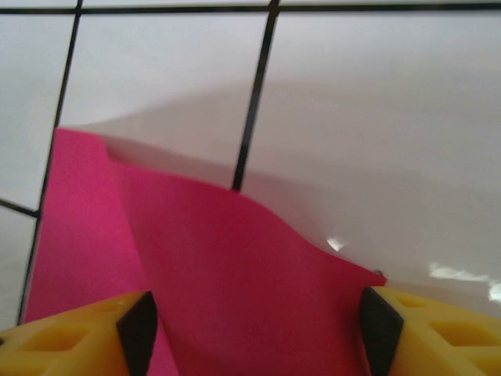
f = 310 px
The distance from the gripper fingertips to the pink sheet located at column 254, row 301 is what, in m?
The fingertips are 0.013 metres from the pink sheet located at column 254, row 301.
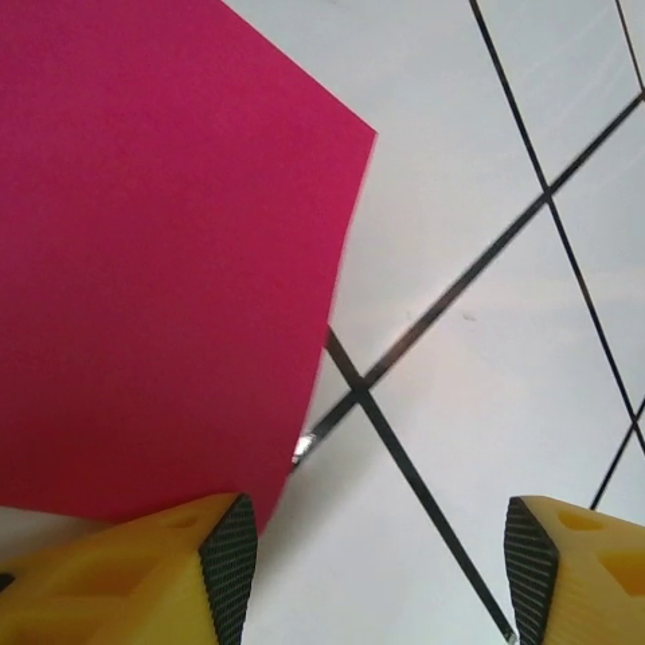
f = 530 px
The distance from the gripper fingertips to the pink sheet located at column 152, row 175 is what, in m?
The fingertips are 0.072 metres from the pink sheet located at column 152, row 175.
